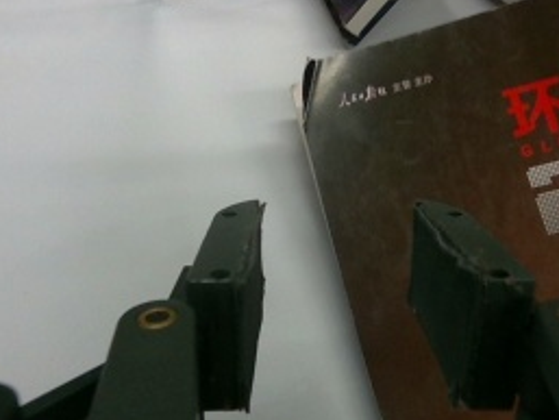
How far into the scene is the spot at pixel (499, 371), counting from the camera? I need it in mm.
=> Around 71 millimeters
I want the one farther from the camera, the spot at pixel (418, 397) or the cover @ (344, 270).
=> The cover @ (344, 270)
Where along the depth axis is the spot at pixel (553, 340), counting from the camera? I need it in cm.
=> Around 6.1 centimeters
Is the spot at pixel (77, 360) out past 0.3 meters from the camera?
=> No
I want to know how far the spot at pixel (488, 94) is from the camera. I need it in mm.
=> Around 155 millimeters
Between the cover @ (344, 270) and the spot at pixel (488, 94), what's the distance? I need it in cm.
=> Around 7.7 centimeters
